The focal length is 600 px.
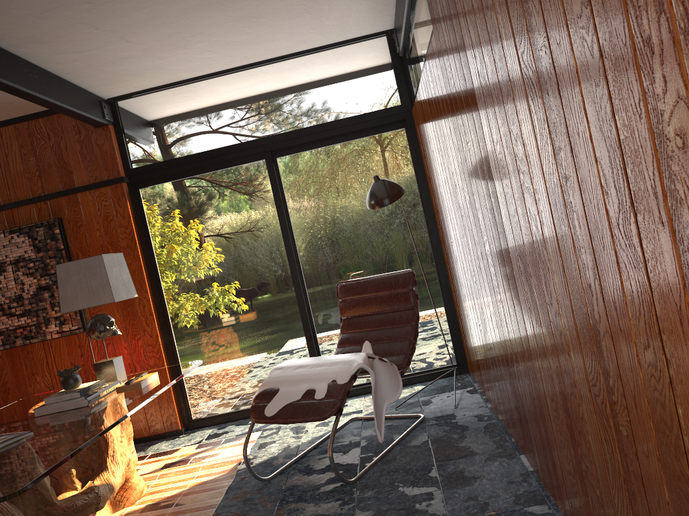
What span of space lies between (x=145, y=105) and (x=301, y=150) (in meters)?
1.21

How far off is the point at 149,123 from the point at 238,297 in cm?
146

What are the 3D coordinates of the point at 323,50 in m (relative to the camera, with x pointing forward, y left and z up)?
(4.38, 0.16, 1.53)

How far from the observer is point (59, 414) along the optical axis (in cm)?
284

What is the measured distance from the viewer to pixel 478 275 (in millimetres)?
2906

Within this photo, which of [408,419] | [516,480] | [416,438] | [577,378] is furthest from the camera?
[408,419]

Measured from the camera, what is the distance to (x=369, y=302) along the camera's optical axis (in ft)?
12.7

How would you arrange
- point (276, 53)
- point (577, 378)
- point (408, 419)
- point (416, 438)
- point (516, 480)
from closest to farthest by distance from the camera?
point (577, 378), point (516, 480), point (416, 438), point (408, 419), point (276, 53)

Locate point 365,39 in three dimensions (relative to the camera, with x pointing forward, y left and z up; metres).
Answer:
(4.35, -0.15, 1.60)

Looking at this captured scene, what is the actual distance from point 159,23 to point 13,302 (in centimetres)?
242

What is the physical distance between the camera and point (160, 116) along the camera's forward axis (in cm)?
446

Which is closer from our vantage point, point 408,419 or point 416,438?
point 416,438

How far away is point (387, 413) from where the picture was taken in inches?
152

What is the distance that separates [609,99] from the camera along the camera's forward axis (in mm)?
1015

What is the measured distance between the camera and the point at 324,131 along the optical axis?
4380 mm

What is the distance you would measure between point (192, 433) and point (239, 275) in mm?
1224

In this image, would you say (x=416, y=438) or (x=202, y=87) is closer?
(x=416, y=438)

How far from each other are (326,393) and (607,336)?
5.98 feet

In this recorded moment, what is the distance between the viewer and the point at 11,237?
14.5 feet

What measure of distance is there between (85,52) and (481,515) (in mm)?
3279

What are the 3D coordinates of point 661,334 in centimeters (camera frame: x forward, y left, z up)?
(102, -54, -13)

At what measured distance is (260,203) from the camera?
4.45 meters

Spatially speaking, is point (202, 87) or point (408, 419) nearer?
point (408, 419)
